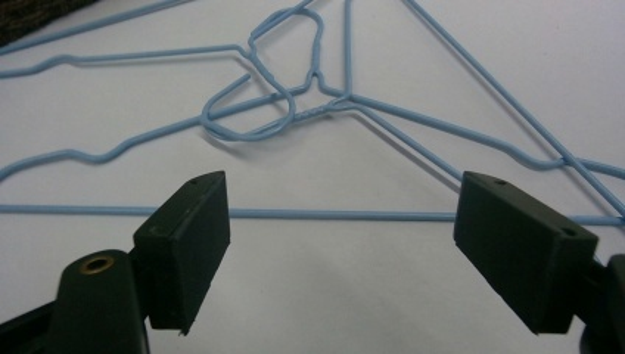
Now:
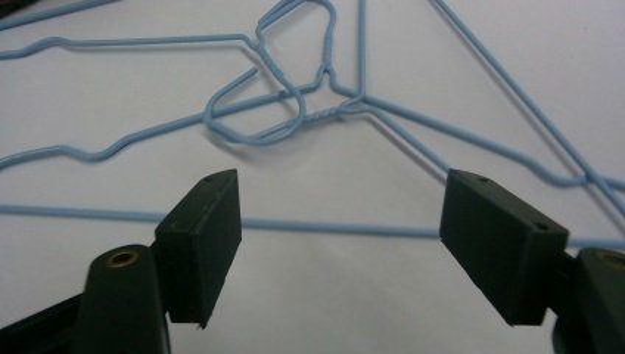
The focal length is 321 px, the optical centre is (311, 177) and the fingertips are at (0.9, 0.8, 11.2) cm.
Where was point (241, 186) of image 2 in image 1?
[229, 187]
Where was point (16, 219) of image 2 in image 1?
[25, 217]
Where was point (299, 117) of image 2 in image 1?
[289, 114]
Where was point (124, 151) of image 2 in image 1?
[127, 152]
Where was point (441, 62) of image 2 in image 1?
[423, 63]
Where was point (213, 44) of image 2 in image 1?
[209, 55]
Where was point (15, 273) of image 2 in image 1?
[21, 266]
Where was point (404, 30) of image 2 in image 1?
[387, 36]
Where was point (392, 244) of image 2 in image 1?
[382, 228]
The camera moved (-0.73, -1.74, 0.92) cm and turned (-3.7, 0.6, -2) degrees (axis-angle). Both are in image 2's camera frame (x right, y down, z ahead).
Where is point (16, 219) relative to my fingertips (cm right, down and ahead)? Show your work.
Match in image 1: (25, 217)
Lens distortion: small
With the camera's turn undone = (25, 217) rotated by (3.7, -0.6, 2) degrees = (19, 186)
Shift in y = 186 - 219 = -33 px
Pixels from centre = 186 - 177 = 9 px
Depth = (focal length × move down - pixels from centre × move ahead) / shift = (321 × (-1.74) - 9 × 0.92) / (-33) = (-558.54 - 8.28) / (-33) = -566.82 / (-33) = 17.2 cm
Right of the camera = (x - centre x) × depth / focal length = (16 - 311) × 17.2 / 321 = -15.8 cm
Down from the camera = (y - centre y) × depth / focal length = (219 - 177) × 17.2 / 321 = 2.3 cm
From the fingertips = (right, down, depth) - fingertips = (-15.8, 2.3, 17.2) - (0.9, 0.8, 11.2) = (-16.7, 1.5, 6.0) cm
Between the fingers? no
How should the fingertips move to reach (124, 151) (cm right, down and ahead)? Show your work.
Match in image 1: (127, 152)
Lens distortion: small
With the camera's turn undone = (127, 152) rotated by (3.7, -0.6, 2) degrees = (122, 124)
Shift in y = 124 - 151 = -27 px
Pixels from centre = 124 - 177 = -53 px
Depth = (focal length × move down - pixels from centre × move ahead) / shift = (321 × (-1.74) - (-53) × 0.92) / (-27) = (-558.54 - (-48.76)) / (-27) = -509.78 / (-27) = 18.9 cm
Right of the camera = (x - centre x) × depth / focal length = (124 - 311) × 18.9 / 321 = -11.0 cm
Down from the camera = (y - centre y) × depth / focal length = (151 - 177) × 18.9 / 321 = -1.5 cm
From the fingertips = (right, down, depth) - fingertips = (-11.0, -1.5, 18.9) - (0.9, 0.8, 11.2) = (-11.9, -2.3, 7.7) cm
Between the fingers? no
